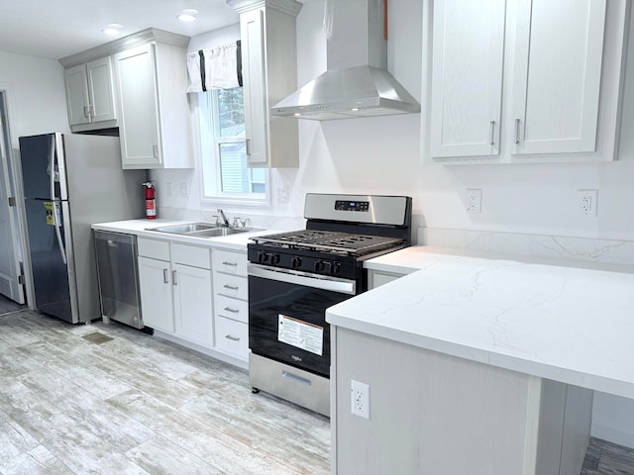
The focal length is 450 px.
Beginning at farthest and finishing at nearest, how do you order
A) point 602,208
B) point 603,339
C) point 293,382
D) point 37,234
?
point 37,234, point 293,382, point 602,208, point 603,339

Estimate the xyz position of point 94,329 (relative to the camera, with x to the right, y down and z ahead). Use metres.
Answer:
(-1.89, 0.78, 3.87)

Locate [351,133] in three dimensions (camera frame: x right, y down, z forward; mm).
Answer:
(220, -672, 2922)

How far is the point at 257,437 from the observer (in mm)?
2277

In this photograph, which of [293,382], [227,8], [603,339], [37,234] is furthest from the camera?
[37,234]

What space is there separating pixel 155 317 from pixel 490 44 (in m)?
2.92

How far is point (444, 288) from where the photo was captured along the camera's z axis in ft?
5.31

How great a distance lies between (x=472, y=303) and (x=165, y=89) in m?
3.12

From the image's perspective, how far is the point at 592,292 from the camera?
1568mm

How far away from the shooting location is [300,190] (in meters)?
3.23

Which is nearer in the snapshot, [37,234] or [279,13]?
[279,13]

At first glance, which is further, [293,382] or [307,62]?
[307,62]

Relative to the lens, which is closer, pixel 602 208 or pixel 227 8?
pixel 602 208

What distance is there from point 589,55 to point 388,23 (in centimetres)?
122

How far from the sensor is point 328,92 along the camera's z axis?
8.01 ft

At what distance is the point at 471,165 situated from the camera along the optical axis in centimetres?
246

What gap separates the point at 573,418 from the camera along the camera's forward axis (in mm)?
1632

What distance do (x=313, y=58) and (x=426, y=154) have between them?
124cm

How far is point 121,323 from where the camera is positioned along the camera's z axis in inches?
156

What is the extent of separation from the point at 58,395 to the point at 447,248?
7.99 ft

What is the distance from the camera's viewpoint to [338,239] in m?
2.53

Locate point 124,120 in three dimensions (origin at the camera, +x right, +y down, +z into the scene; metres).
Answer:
(-1.66, -1.01, 3.93)

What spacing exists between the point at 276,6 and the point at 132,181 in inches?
85.3
